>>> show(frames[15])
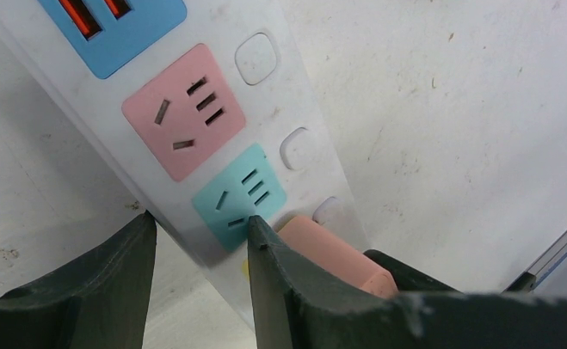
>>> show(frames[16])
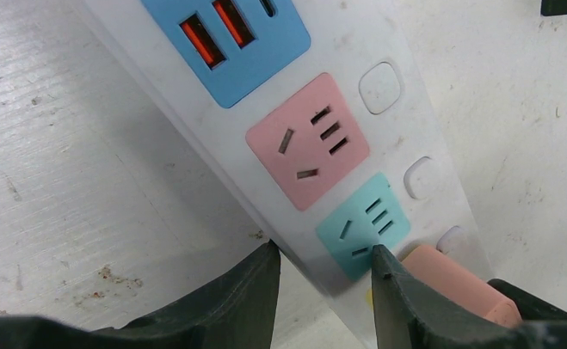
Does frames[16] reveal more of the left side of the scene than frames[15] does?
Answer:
Yes.
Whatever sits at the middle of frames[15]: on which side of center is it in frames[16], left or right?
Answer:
Right.
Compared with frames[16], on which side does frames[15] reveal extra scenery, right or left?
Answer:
Right.
